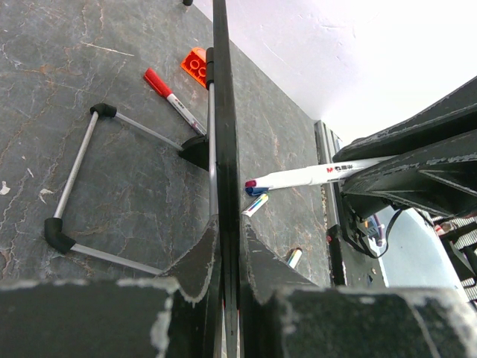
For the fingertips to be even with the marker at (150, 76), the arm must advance 26.7cm.
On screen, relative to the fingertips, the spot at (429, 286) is lower.
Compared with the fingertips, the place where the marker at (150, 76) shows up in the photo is higher.
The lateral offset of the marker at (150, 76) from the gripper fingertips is 10.1cm to the left.
